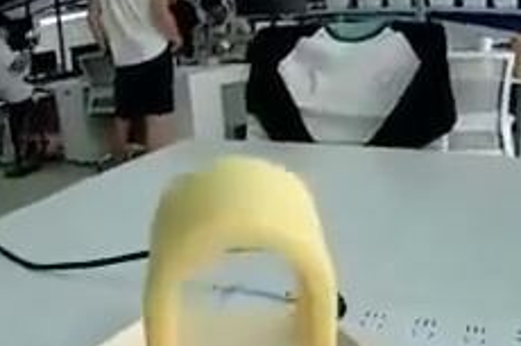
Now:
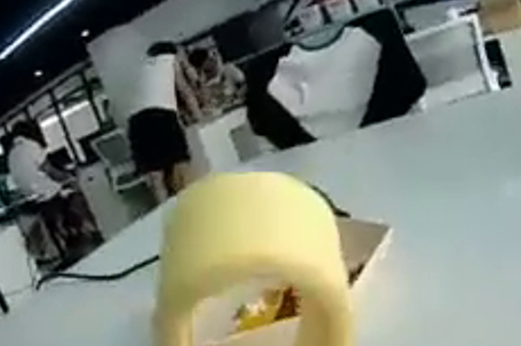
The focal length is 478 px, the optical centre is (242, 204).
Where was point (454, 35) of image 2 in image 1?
[482, 66]
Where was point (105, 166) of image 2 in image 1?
[85, 84]
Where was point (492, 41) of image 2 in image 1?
[517, 85]
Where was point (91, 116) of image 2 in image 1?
[89, 29]
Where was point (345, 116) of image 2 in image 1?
[355, 124]
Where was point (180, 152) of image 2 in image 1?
[164, 92]
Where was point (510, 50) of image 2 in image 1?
out of view
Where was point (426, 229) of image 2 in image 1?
out of view
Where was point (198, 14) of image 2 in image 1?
out of view
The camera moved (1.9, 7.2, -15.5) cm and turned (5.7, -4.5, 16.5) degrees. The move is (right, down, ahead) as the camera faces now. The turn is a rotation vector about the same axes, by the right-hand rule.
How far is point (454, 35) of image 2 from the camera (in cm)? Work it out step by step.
Same point in image 1: (482, 66)
Lens distortion: too large to triangulate
Estimated depth ≈ 202.3 cm
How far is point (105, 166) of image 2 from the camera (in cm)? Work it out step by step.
Same point in image 1: (85, 84)
Lens distortion: too large to triangulate
Estimated depth ≈ 409.0 cm
